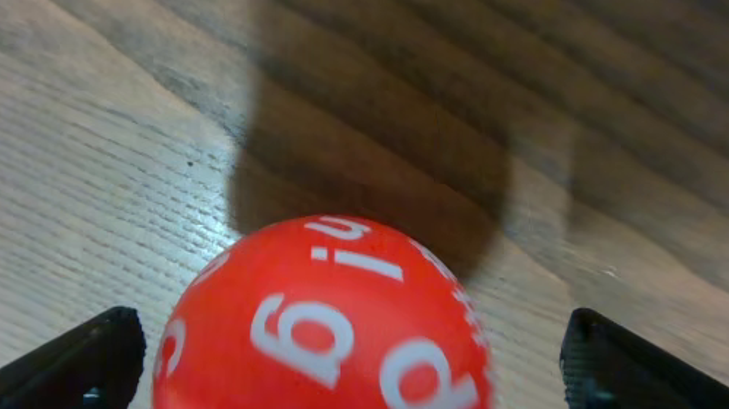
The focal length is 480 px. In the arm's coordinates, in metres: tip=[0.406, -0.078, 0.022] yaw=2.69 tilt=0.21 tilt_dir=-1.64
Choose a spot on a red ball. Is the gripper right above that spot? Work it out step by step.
Red ball: at (326, 333)
Spot straight below the gripper: (349, 266)
Offset right in the image ~ 0.000 m
Offset up in the image ~ 0.016 m, ignoring height (the point only appears below the landing spot because of the viewpoint)
Image right, in the arm's axes = (cos(yaw), sin(yaw)) = (cos(2.69), sin(2.69)) = (-0.900, 0.436)
Image up, in the arm's axes = (-sin(yaw), cos(yaw)) = (-0.436, -0.900)
Move = offset right * image right + offset up * image up = 0.000 * (-0.900, 0.436) + 0.016 * (-0.436, -0.900) = (-0.007, -0.014) m
Target = tip + move = (0.406, -0.078) + (-0.007, -0.014) = (0.399, -0.092) m
Length of the move = sqrt((-0.007)**2 + (-0.014)**2) = 0.016 m
Lined up (within 0.02 m)? 0.016 < 0.02, so yes
